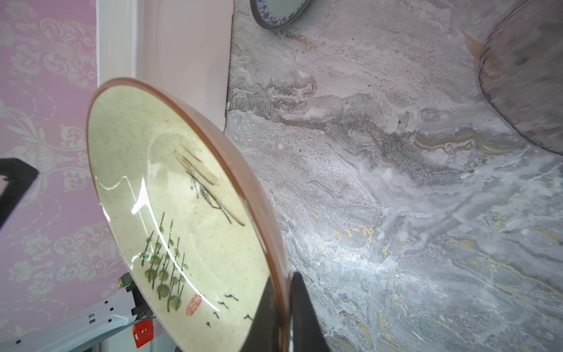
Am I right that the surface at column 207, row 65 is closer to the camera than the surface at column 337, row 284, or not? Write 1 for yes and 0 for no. 0
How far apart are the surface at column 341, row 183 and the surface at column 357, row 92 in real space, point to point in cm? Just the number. 11.9
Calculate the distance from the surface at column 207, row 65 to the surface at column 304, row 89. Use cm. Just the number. 20.3
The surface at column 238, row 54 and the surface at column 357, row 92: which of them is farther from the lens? surface at column 238, row 54
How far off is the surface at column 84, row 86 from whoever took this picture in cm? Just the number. 57.8
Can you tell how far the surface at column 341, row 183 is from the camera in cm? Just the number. 28.9
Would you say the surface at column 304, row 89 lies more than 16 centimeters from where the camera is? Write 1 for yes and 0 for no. 1
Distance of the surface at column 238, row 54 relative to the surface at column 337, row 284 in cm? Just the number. 44.0
